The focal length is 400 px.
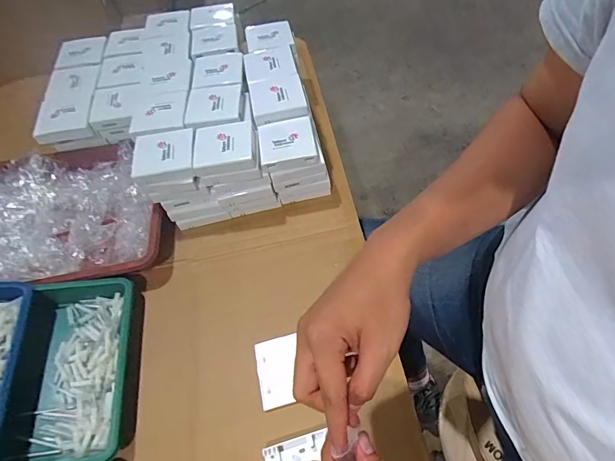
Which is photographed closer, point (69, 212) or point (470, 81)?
point (69, 212)

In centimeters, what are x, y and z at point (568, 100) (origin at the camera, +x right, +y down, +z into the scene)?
(25.9, -12.9, 37.0)

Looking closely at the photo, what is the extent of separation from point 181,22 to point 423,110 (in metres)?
1.376

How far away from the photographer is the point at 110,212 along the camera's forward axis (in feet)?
2.219

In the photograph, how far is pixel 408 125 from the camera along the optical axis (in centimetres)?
184.3

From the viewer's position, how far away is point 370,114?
1.871 meters

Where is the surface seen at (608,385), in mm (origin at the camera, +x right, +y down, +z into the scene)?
(188, 97, 231)

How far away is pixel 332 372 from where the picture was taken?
0.971ft

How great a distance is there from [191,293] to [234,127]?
25.8cm

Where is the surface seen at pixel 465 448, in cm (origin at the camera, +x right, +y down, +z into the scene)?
(32.4, 44.6, 78.3)

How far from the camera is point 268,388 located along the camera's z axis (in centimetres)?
51.3

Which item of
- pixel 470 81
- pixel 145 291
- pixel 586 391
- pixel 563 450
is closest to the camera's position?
pixel 586 391

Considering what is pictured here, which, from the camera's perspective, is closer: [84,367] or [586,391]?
[586,391]

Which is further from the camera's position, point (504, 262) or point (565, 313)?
point (504, 262)

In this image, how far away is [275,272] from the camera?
24.38 inches

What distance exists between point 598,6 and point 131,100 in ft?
2.156

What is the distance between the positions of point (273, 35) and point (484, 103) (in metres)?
1.479

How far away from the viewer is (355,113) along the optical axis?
187.8cm

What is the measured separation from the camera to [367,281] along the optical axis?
0.310 meters

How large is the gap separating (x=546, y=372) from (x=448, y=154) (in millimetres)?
1659

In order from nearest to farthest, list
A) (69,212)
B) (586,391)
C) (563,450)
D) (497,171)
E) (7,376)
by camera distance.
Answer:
(586,391) → (563,450) → (497,171) → (7,376) → (69,212)

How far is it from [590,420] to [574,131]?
0.197m

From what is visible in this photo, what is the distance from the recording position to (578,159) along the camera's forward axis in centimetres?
24.8
